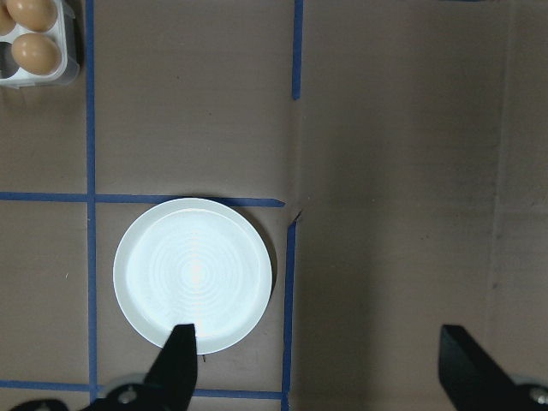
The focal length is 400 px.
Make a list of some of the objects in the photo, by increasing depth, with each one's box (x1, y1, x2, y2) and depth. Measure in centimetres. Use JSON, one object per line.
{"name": "brown egg", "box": [11, 33, 61, 75], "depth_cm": 39.8}
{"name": "clear plastic egg tray", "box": [0, 0, 80, 88], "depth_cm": 44.7}
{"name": "white plate", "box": [113, 199, 272, 354], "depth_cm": 46.2}

